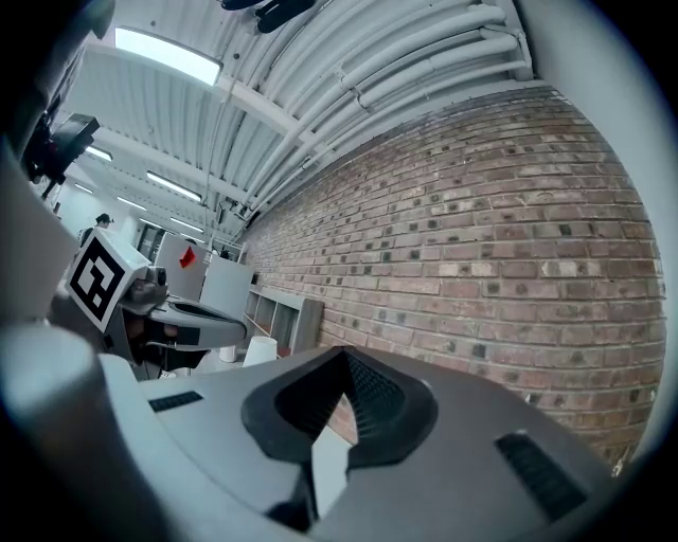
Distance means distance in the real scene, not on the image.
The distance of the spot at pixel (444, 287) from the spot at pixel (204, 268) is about 1.858 m.
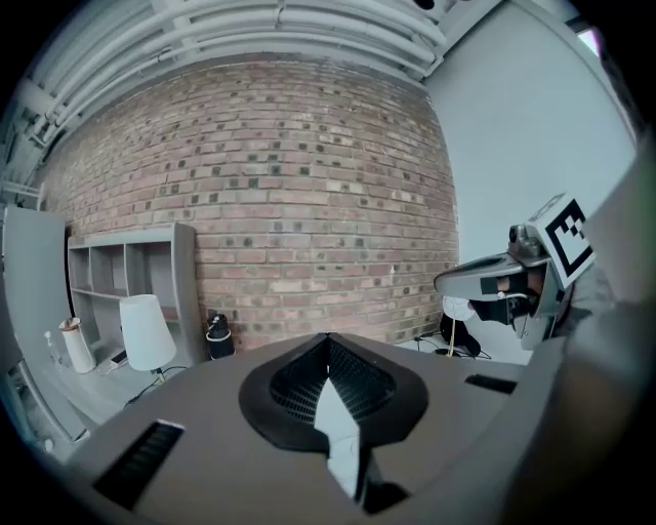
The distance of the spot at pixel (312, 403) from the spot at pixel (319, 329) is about 0.587 m.
